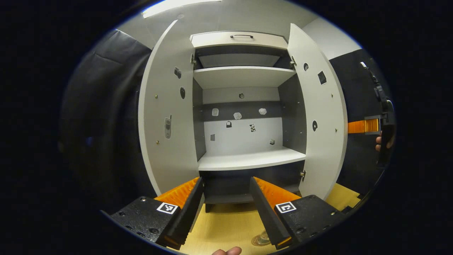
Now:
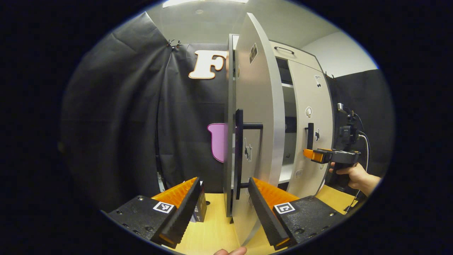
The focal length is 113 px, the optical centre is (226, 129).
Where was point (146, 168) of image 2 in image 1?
[136, 159]
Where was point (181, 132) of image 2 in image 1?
hidden
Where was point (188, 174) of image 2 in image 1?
hidden
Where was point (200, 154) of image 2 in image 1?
hidden
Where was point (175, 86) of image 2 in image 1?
hidden
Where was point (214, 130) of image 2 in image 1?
hidden
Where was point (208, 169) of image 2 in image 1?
hidden
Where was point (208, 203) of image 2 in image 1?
hidden
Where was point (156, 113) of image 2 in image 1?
hidden
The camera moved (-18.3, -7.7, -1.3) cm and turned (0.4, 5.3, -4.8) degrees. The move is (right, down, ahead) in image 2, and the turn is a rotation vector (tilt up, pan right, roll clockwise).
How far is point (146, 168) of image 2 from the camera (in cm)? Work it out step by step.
In image 1: (136, 159)
Lens distortion: too large to triangulate
Depth ~ 47.6 cm
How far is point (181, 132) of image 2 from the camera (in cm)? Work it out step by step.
In image 1: hidden, so can't triangulate
Depth ~ 65.4 cm
